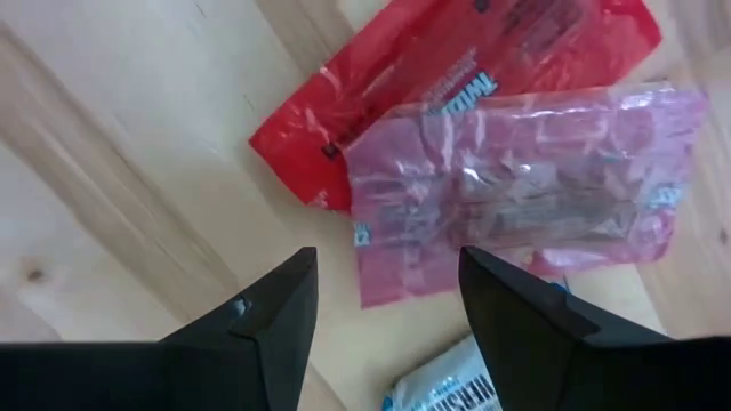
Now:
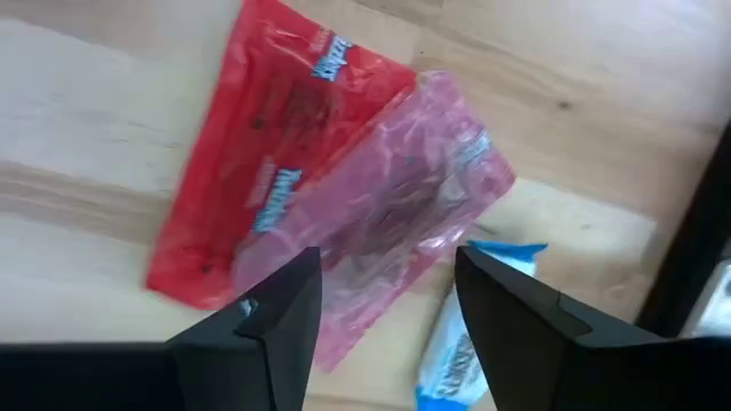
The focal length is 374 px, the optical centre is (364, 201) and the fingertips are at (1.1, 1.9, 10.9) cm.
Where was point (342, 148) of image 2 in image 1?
[546, 87]
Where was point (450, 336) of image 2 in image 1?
[459, 372]
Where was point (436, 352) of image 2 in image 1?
[437, 377]
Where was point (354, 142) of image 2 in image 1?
[560, 85]
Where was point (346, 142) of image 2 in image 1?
[556, 81]
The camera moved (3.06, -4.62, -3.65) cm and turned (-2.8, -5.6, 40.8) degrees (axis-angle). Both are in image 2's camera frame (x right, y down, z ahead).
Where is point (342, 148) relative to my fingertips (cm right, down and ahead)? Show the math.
Match in image 1: (546, 87)
Lens distortion: small
Corrected for the turn = (546, 87) rotated by (2.8, 5.6, -40.8) degrees = (459, -48)
Parallax in y = -48 − 148 = -196 px
Pixels from centre = -48 − 201 = -249 px
Depth = (focal length × move down − pixels from centre × move ahead) / parallax = (374 × (-4.62) − (-249) × (-3.65)) / (-196) = (-1727.88 − 908.85) / (-196) = -2636.73 / (-196) = 13.5 cm
Right of the camera = (x − centre x) × depth / focal length = (342 − 364) × 13.5 / 374 = -0.8 cm
Down from the camera = (y − centre y) × depth / focal length = (148 − 201) × 13.5 / 374 = -1.9 cm
Offset = (right, down, depth) − fingertips = (-0.8, -1.9, 13.5) − (1.1, 1.9, 10.9) = (-1.9, -3.8, 2.6) cm
Between the fingers? no
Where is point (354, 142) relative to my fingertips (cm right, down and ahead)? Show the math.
Match in image 1: (560, 85)
Lens distortion: small
Corrected for the turn = (560, 85) rotated by (2.8, 5.6, -40.8) degrees = (470, -60)
Parallax in y = -60 − 142 = -202 px
Pixels from centre = -60 − 201 = -261 px
Depth = (focal length × move down − pixels from centre × move ahead) / parallax = (374 × (-4.62) − (-261) × (-3.65)) / (-202) = (-1727.88 − 952.65) / (-202) = -2680.53 / (-202) = 13.3 cm
Right of the camera = (x − centre x) × depth / focal length = (354 − 364) × 13.3 / 374 = -0.4 cm
Down from the camera = (y − centre y) × depth / focal length = (142 − 201) × 13.3 / 374 = -2.1 cm
Offset = (right, down, depth) − fingertips = (-0.4, -2.1, 13.3) − (1.1, 1.9, 10.9) = (-1.5, -4.0, 2.4) cm
Between the fingers? no
